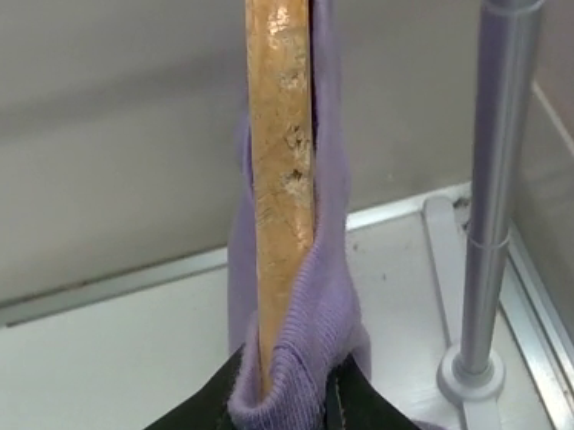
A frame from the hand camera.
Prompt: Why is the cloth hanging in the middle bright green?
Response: The cloth isn't green; it's purple.

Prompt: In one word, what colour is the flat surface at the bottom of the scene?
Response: White

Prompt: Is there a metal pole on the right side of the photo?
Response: Yes, there is.

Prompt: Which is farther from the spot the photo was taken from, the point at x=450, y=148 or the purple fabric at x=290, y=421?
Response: The point at x=450, y=148

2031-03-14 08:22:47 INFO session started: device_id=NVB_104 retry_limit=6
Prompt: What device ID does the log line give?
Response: The device ID is NVB_104.

